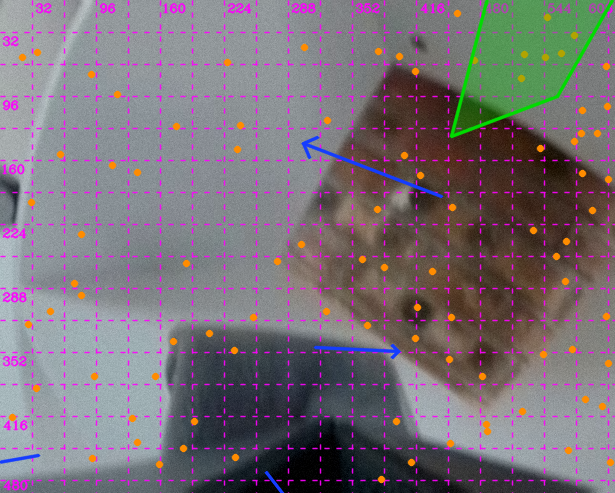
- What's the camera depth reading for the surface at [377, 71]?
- That's 236 mm.
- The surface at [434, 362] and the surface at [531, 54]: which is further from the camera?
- The more distant is the surface at [434, 362].
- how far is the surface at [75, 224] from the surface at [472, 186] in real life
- Around 342 mm.
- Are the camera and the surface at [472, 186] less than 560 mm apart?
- yes
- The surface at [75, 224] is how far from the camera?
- Approximately 118 mm.
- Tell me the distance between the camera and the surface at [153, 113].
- 122 mm or so.
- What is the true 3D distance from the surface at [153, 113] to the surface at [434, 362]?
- Looks like 358 mm.
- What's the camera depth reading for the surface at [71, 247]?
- Looks like 121 mm.
